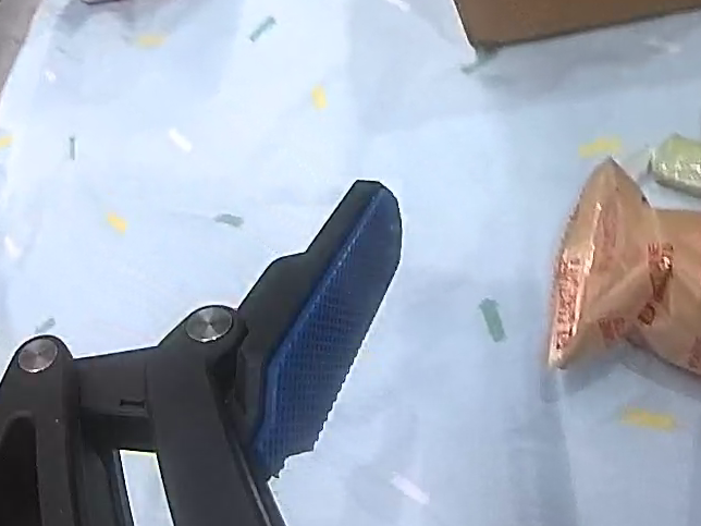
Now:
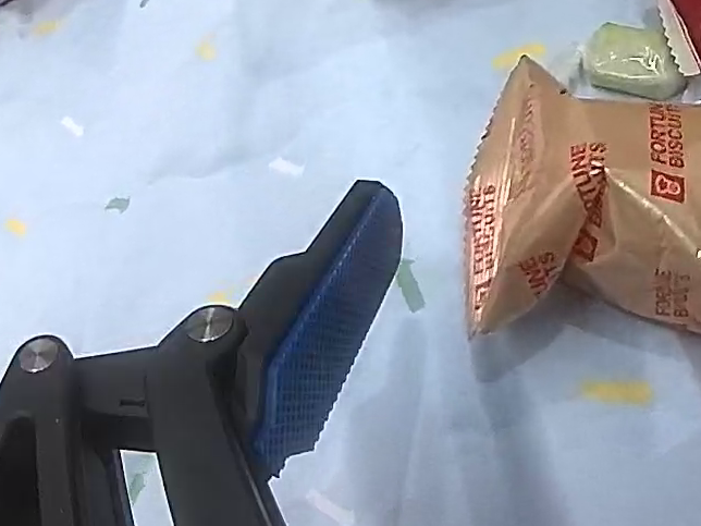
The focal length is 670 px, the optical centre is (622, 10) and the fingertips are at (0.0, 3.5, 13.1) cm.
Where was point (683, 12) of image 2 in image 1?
out of view
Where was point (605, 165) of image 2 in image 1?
[672, 261]
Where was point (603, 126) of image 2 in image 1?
[671, 229]
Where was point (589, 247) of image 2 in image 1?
[649, 316]
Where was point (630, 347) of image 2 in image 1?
[667, 389]
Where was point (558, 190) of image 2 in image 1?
[634, 272]
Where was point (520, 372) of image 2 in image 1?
[579, 399]
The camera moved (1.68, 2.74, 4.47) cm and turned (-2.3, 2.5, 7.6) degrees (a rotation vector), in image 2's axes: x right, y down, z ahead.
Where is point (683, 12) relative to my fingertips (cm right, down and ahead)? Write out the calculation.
Match in image 1: out of view, so can't triangulate
Depth ≈ 17.7 cm
Right of the camera = (x - centre x) * depth / focal length = (683 - 622) * 17.7 / 670 = 1.6 cm
Down from the camera = (y - centre y) * depth / focal length = (12 - 10) * 17.7 / 670 = 0.1 cm
From the fingertips = (right, down, depth) - fingertips = (1.6, 0.1, 17.7) - (0.0, 3.5, 13.1) = (1.6, -3.4, 4.6) cm
Between the fingers? no
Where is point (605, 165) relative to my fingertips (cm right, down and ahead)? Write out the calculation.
Match in image 1: (672, 261)
Lens distortion: too large to triangulate
Depth ≈ 12.2 cm
Right of the camera = (x - centre x) * depth / focal length = (605 - 622) * 12.2 / 670 = -0.3 cm
Down from the camera = (y - centre y) * depth / focal length = (165 - 10) * 12.2 / 670 = 2.8 cm
From the fingertips = (right, down, depth) - fingertips = (-0.3, 2.8, 12.2) - (0.0, 3.5, 13.1) = (-0.3, -0.7, -0.9) cm
Between the fingers? yes
